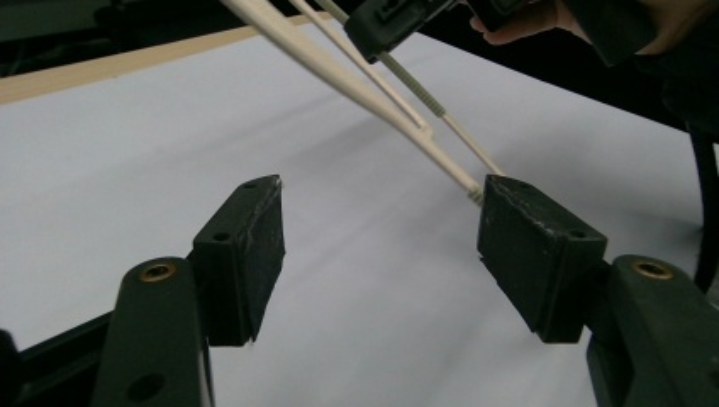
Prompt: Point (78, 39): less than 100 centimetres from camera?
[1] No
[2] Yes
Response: 1

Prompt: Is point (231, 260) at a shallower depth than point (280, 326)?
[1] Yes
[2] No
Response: 1

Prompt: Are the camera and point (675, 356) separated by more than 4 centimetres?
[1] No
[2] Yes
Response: 2

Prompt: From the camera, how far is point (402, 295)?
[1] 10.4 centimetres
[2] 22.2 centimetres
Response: 2

